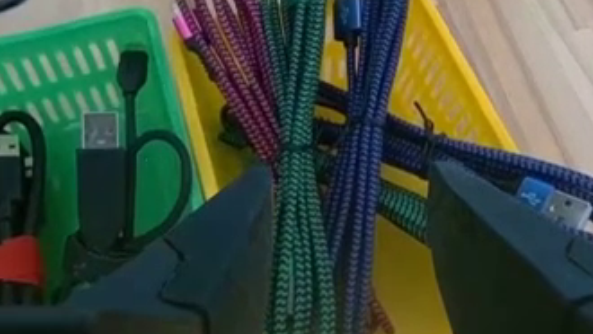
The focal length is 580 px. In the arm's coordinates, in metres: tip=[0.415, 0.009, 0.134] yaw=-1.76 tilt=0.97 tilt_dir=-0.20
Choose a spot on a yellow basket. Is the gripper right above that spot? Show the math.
Yellow basket: at (403, 257)
Going straight down, the gripper lands at: (328, 313)
Error right in the image: about 0.035 m
Error up in the image: about 0.035 m
Image right, in the arm's axes = (cos(yaw), sin(yaw)) = (cos(-1.76), sin(-1.76)) = (-0.188, -0.982)
Image up, in the arm's axes = (-sin(yaw), cos(yaw)) = (0.982, -0.188)
Move = error right * image right + error up * image up = 0.035 * (-0.188, -0.982) + 0.035 * (0.982, -0.188) = (0.028, -0.041) m
Target = tip + move = (0.415, 0.009) + (0.028, -0.041) = (0.443, -0.032) m
Length of the move = sqrt(0.028^2 + (-0.041)^2) = 0.050 m
Lined up (within 0.02 m)? 0.050 >= 0.02, so no
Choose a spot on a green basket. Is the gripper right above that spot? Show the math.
Green basket: at (40, 72)
Going straight down, the gripper lands at: (328, 313)
Error right in the image: about -0.120 m
Error up in the image: about 0.099 m
Image right, in the arm's axes = (cos(yaw), sin(yaw)) = (cos(-1.76), sin(-1.76)) = (-0.188, -0.982)
Image up, in the arm's axes = (-sin(yaw), cos(yaw)) = (0.982, -0.188)
Move = error right * image right + error up * image up = -0.120 * (-0.188, -0.982) + 0.099 * (0.982, -0.188) = (0.120, 0.099) m
Target = tip + move = (0.415, 0.009) + (0.120, 0.099) = (0.535, 0.108) m
Length of the move = sqrt(0.120^2 + 0.099^2) = 0.156 m
Lined up (within 0.02 m)? 0.156 >= 0.02, so no
